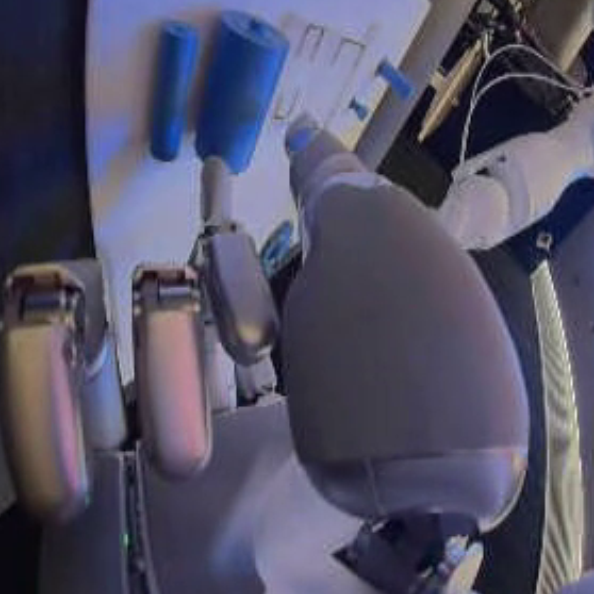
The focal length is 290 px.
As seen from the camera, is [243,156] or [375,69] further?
[375,69]

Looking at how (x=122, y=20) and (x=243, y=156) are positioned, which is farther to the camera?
(x=243, y=156)

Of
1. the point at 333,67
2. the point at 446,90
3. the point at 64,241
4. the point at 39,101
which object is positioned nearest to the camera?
the point at 39,101

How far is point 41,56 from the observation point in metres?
0.056

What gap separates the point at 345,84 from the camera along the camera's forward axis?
0.228 metres

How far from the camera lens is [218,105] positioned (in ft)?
0.374

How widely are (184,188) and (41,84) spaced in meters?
0.105

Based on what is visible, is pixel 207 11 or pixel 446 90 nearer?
pixel 207 11

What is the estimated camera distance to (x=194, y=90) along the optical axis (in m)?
0.119

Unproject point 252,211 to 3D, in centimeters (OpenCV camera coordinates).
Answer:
(-4.4, -6.7, 27.4)

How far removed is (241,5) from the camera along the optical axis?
10.3 cm

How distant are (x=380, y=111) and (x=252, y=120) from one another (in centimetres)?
37.7

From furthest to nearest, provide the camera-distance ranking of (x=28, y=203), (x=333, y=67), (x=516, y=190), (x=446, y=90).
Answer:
(x=446, y=90) → (x=516, y=190) → (x=333, y=67) → (x=28, y=203)

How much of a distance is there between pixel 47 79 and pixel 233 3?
0.085 meters

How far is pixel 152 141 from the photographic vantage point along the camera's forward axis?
0.108m

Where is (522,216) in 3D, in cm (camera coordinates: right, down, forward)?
(34.1, -8.2, 34.8)

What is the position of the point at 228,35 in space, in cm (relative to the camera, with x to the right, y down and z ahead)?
(-2.8, -8.5, 9.4)

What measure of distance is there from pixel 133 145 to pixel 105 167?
0.016 metres

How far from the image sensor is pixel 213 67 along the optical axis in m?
0.108

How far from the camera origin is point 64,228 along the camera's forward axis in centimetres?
11.1

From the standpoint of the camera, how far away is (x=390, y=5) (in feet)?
0.652

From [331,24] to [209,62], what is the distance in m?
0.104

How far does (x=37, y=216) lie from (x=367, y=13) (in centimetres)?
25.5
